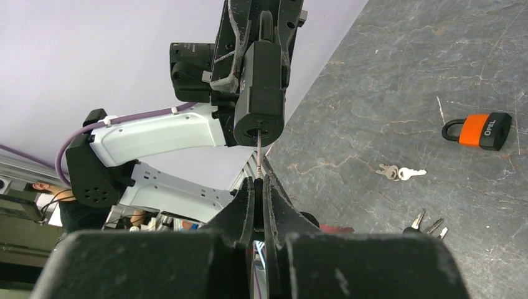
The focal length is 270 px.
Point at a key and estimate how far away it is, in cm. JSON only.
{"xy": [406, 172], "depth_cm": 41.6}
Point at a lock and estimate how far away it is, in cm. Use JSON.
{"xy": [484, 131], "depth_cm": 32.7}
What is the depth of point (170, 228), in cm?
131.0
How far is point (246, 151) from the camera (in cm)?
86.5
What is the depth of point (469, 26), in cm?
42.0
